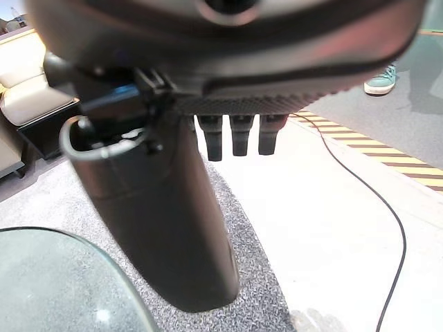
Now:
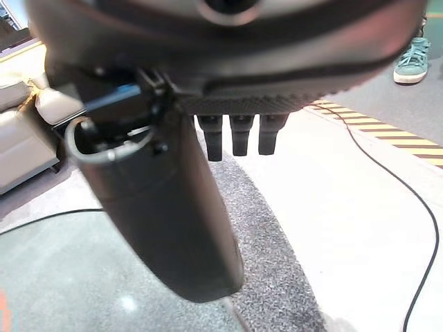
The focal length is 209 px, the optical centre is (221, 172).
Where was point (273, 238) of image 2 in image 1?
[248, 246]
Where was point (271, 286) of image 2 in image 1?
[245, 298]
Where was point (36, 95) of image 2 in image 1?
[2, 94]
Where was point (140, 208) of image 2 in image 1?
on the gripper
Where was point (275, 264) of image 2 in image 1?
[249, 274]
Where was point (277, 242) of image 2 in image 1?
[252, 251]
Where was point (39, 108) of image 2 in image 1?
[3, 108]
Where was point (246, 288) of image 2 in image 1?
hidden
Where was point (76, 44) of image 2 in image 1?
on the gripper
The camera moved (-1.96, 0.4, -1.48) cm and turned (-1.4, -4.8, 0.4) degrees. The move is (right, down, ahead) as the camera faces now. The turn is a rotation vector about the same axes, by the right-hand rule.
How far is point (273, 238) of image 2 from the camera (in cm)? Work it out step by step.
In image 1: (248, 246)
Lens distortion: small
Without the rotation = (248, 246) rotated by (1.4, 4.8, -0.4) degrees = (266, 241)
Shift in x = 266 - 273 = -7 px, too small to triangulate
Depth: about 49.0 cm
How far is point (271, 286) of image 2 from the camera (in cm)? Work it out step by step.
In image 1: (245, 298)
Lens distortion: small
Without the rotation = (245, 298) rotated by (1.4, 4.8, -0.4) degrees = (263, 293)
Shift in x = 263 - 271 = -8 px, too small to triangulate
Depth: about 42.5 cm
